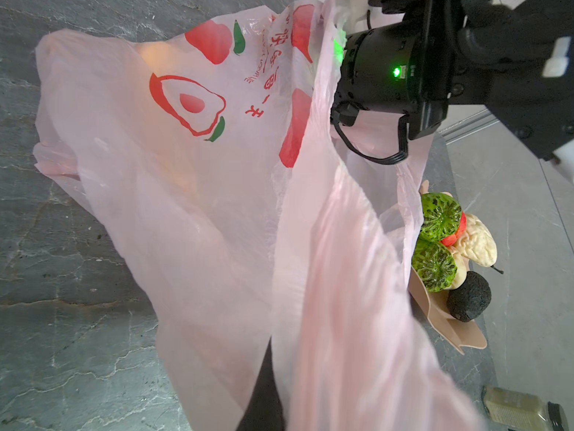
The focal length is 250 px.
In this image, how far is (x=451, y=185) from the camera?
699 millimetres

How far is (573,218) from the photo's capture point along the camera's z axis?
0.566 metres

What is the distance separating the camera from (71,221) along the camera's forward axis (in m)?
0.174

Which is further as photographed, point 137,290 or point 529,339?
point 529,339

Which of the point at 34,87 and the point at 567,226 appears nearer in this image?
the point at 34,87

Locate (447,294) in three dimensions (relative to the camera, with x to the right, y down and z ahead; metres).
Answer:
(0.279, 0.126, 0.435)

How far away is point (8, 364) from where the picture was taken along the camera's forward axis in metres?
0.144

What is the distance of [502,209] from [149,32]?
2.811ft

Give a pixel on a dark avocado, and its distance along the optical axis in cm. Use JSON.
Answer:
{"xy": [468, 298], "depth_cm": 40.5}

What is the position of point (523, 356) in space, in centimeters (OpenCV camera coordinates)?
(54.6, 30.4, 58.4)

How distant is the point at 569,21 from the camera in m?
0.102

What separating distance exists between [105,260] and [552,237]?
0.864 metres

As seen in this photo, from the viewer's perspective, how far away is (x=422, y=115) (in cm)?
16.7

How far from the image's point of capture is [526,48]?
0.112 meters

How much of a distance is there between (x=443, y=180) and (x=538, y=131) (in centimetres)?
61.5

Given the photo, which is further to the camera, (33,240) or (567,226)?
(567,226)

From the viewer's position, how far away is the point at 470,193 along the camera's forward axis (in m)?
0.743

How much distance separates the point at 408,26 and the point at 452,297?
41.3 cm

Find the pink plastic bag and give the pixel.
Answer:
(163, 187)
